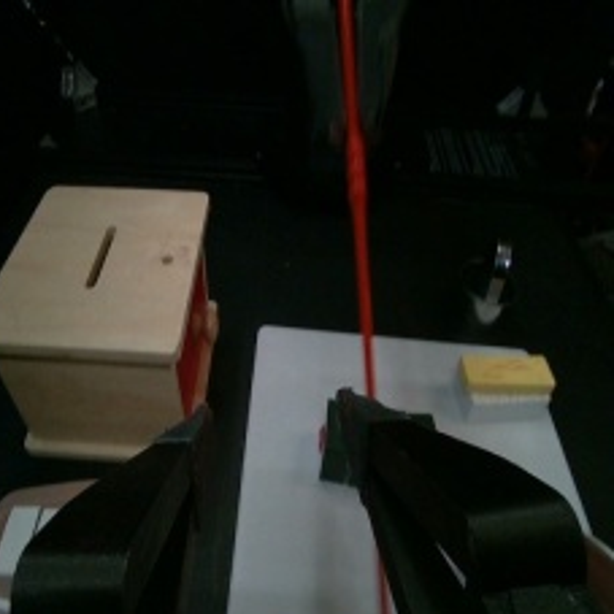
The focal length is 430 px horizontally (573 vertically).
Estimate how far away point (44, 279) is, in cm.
32.8
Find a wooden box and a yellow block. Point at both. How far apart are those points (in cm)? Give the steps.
Wooden box: at (101, 323), depth ≈ 30.4 cm
Yellow block: at (480, 374), depth ≈ 36.3 cm
Gap across the image ≈ 30.3 cm
Depth gap = 36.3 − 30.4 = 5.9 cm
Distance = √(gap across the image² + depth gap²) = √(30.3² + 5.9²) = 30.9 cm
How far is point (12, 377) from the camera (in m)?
0.313
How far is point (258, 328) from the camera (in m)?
0.433
